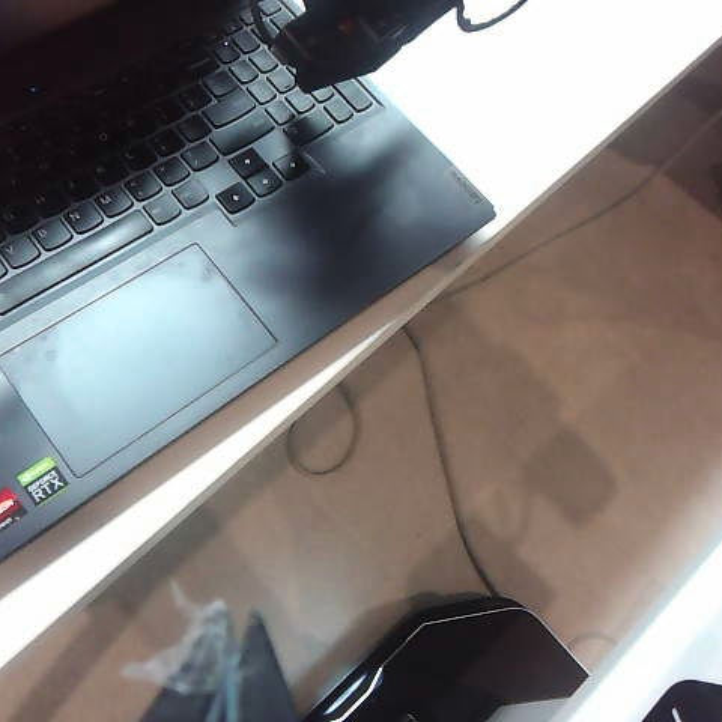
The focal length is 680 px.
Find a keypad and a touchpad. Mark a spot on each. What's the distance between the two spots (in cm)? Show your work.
Keypad: pixel (33, 196), depth ≈ 37.9 cm
Touchpad: pixel (137, 354), depth ≈ 35.0 cm
Offset across the image ≈ 10.8 cm
Depth offset = 37.9 - 35.0 = 2.9 cm
Straight-line distance = sqrt(offset across the image^2 + depth offset^2) = sqrt(10.8^2 + 2.9^2) = 11.2 cm
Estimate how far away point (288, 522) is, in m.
1.077
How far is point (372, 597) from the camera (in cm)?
104.5
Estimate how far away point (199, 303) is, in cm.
36.5
